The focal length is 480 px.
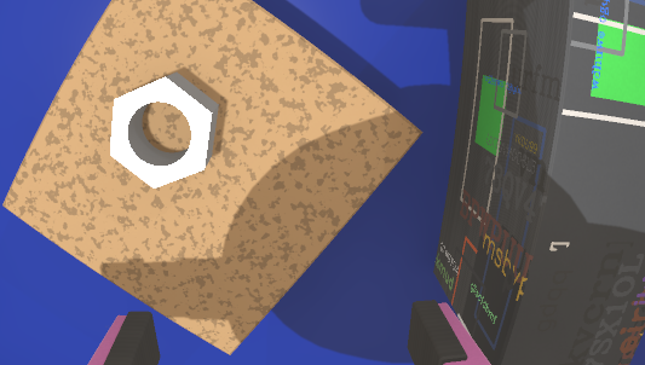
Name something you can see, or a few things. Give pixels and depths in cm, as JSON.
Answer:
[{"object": "box", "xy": [258, 171], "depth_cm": 13.6}, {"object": "nut", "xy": [139, 146], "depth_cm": 12.3}]

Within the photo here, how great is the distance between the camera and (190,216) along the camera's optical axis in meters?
0.139

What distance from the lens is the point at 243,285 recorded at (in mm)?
147

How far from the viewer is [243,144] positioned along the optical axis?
0.133 meters

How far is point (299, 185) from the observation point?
138 mm

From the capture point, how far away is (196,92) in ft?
0.401

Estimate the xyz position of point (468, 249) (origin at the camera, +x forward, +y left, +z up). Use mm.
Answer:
(153, -48, -22)

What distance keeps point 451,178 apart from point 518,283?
6.2 centimetres

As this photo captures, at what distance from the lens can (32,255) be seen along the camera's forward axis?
174 mm

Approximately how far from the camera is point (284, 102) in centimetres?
13.1

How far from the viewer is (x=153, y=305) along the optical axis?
0.483 ft

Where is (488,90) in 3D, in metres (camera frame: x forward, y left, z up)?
(0.142, -0.051, 0.029)
